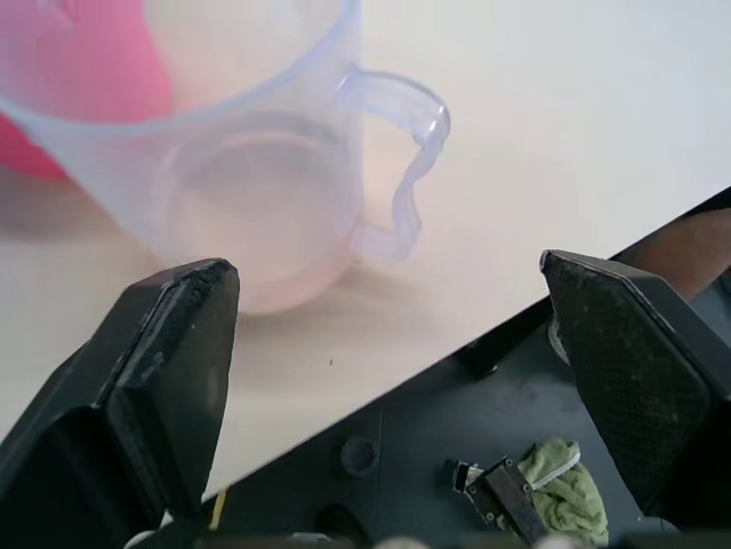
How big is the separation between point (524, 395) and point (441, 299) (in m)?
0.819

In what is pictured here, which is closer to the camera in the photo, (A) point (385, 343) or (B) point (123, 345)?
(B) point (123, 345)

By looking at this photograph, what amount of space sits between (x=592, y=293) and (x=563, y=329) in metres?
0.014

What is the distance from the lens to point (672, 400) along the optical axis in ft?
0.199

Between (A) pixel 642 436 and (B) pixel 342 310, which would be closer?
(A) pixel 642 436

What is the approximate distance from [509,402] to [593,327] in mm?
891

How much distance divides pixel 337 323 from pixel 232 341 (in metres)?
0.075

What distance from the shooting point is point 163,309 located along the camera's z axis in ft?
0.220

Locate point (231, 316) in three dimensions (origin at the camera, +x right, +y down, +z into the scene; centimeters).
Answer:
(-2.8, 0.9, 9.5)

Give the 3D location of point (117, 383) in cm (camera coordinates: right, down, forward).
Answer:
(-3.1, 1.4, 5.6)

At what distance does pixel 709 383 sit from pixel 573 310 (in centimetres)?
3.1

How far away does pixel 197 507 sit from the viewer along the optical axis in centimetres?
7.0

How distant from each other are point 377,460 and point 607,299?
0.842 m

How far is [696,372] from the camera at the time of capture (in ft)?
0.188

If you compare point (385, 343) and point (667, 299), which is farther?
point (385, 343)

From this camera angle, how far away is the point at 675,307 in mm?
67

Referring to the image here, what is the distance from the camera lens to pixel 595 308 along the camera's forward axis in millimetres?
77

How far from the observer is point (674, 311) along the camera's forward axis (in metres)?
0.067

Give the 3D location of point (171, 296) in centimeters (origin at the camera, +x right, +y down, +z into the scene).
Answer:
(-3.0, 0.4, 7.0)

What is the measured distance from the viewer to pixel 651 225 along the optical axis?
0.648ft

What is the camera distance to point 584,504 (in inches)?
31.76
